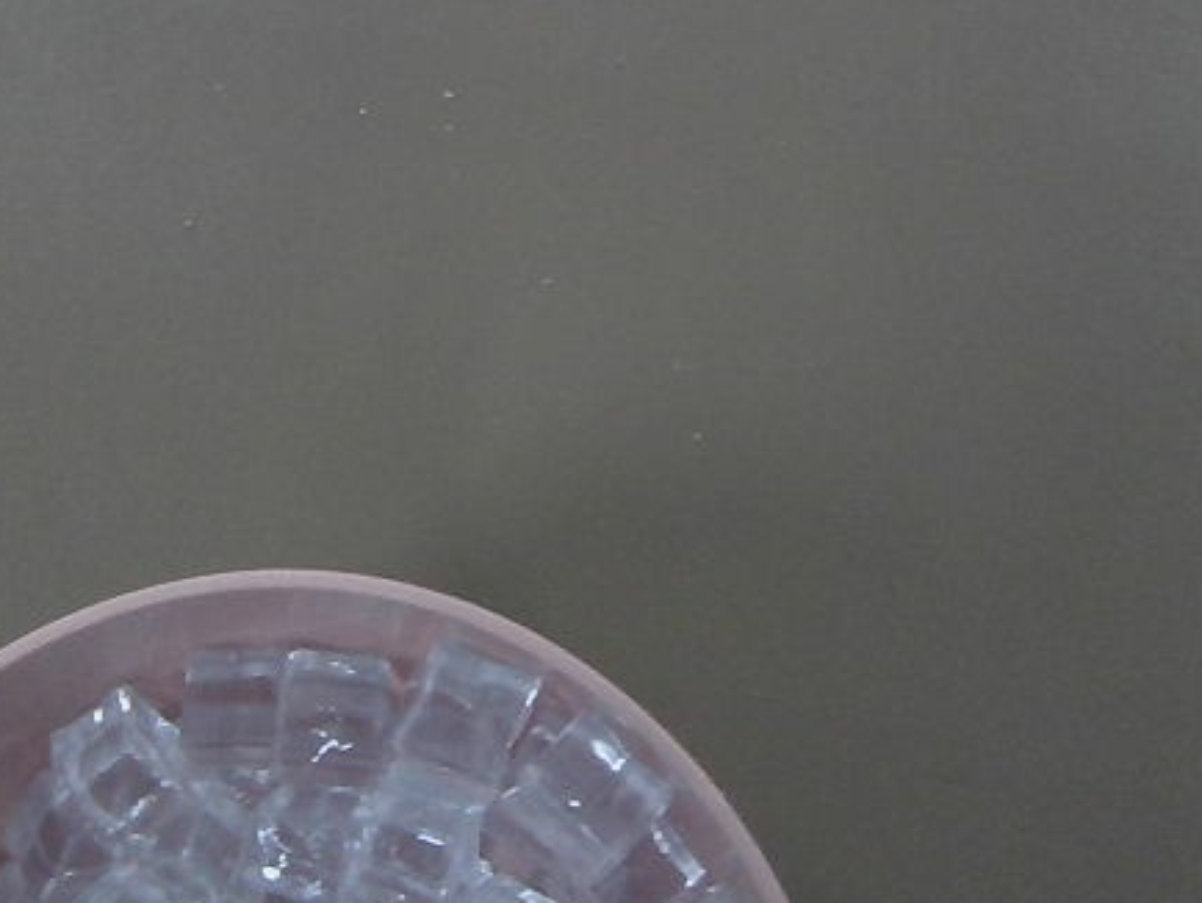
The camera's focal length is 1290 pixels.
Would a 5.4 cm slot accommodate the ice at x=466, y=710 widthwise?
yes
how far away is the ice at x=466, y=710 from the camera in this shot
25.6 cm
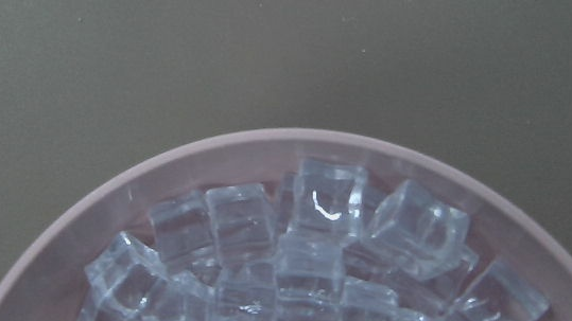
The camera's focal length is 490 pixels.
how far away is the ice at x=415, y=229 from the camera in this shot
16.2 cm
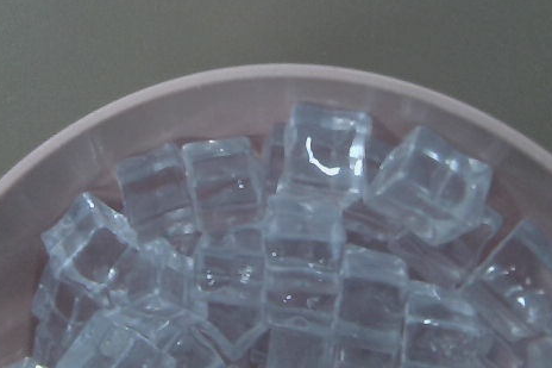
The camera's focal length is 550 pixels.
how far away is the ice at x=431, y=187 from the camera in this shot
15.4 cm
